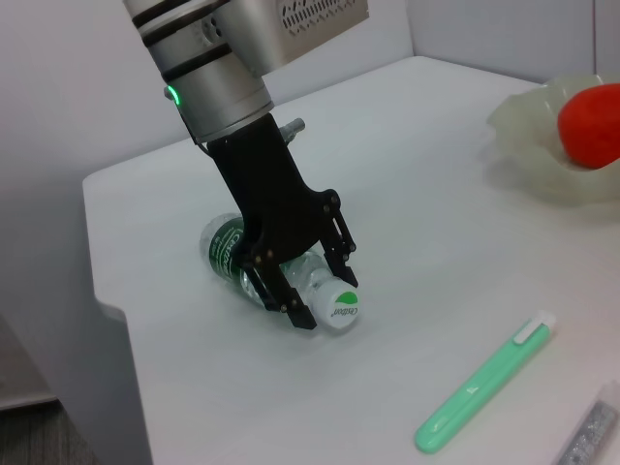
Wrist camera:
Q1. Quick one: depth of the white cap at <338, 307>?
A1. 0.418 meters.

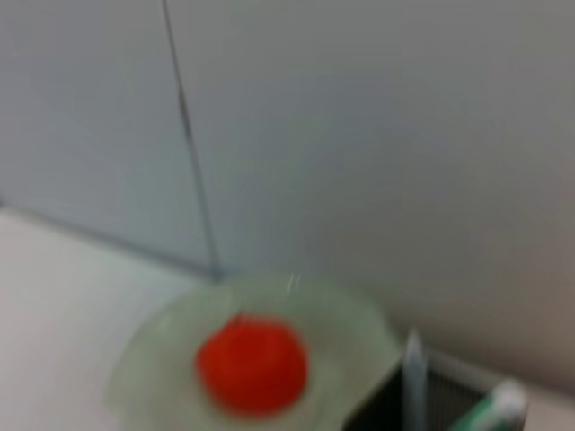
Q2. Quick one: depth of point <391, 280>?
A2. 0.505 meters.

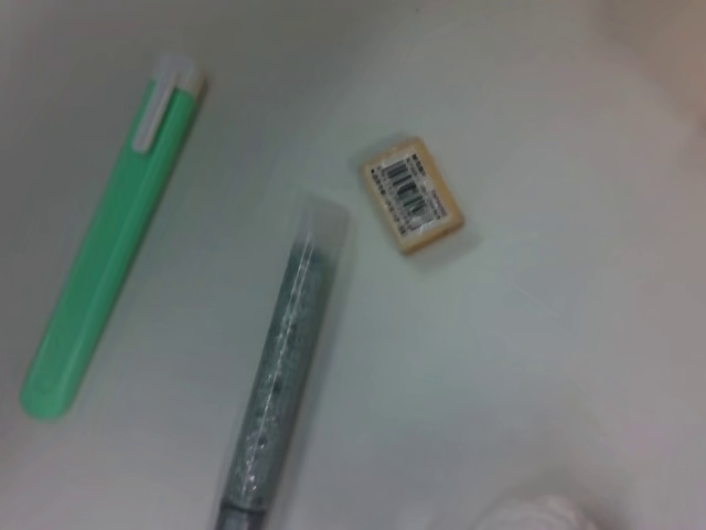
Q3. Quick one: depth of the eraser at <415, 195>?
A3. 0.210 meters.

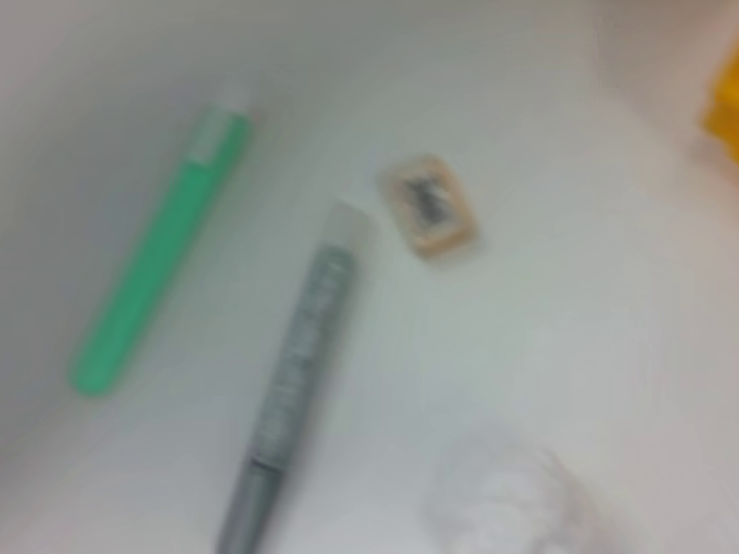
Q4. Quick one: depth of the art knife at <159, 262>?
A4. 0.312 meters.

